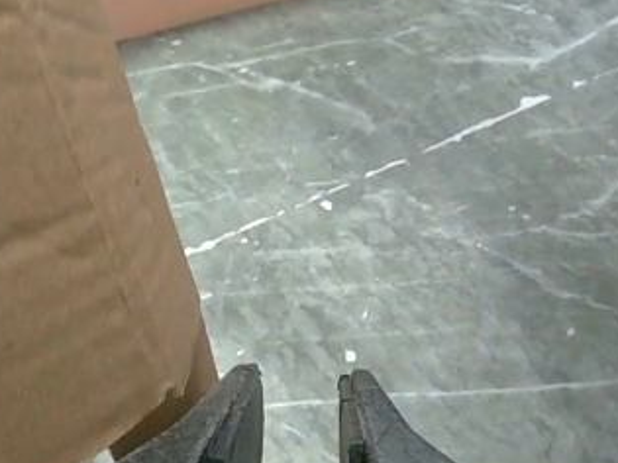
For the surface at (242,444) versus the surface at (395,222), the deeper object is the surface at (395,222).
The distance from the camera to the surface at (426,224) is 50.4 centimetres.
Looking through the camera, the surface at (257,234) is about 51.9 centimetres away.
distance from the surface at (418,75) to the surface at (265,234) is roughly 16.9 centimetres
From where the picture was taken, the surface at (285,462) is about 43.2 centimetres away.
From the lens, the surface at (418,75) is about 57.4 centimetres away.
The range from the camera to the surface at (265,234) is 51.8 centimetres.
